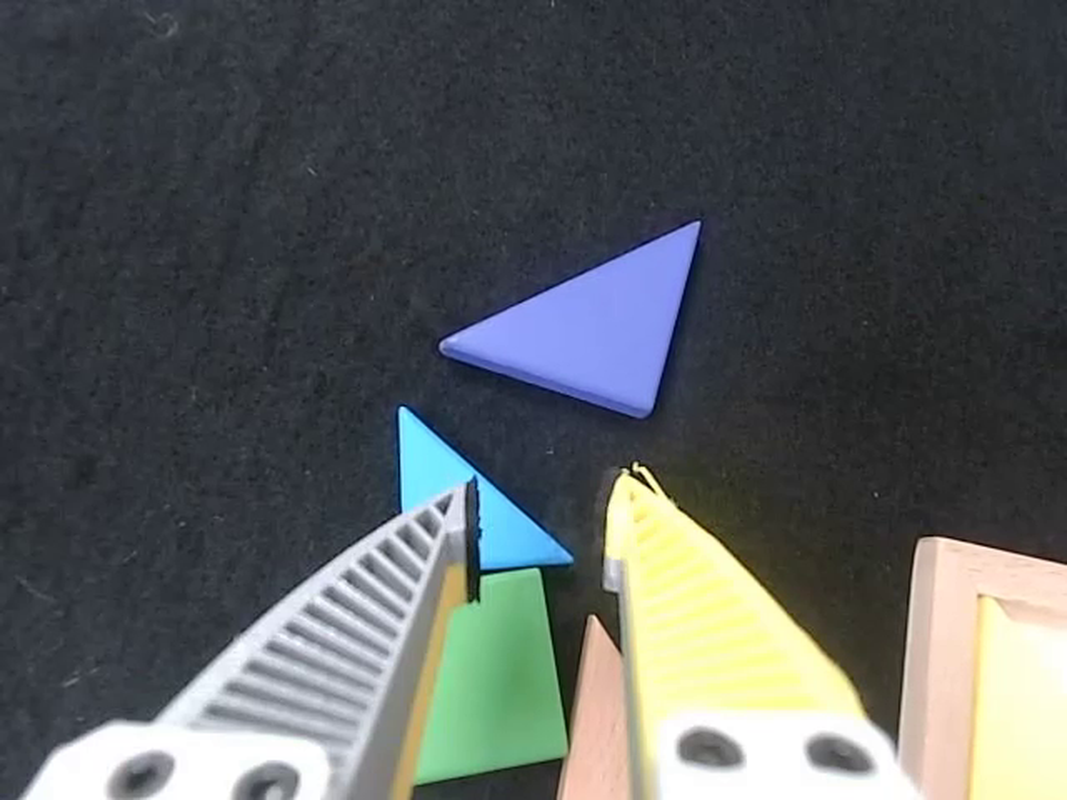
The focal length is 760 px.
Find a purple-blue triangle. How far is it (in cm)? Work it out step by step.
Location: (587, 340)
Opposite edges: (567, 280), (630, 414)
Span in the image = √((630 - 567)² + (414 - 280)²) = 148 px
Real span ≈ 3.3 cm
Distance = focal length × real span / span in the image = 760 × 3.3 / 148 = 16.9 cm
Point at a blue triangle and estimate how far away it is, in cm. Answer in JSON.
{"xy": [517, 542], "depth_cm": 15.1}
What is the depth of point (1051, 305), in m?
0.184
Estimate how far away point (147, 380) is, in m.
0.161
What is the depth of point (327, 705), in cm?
8.0
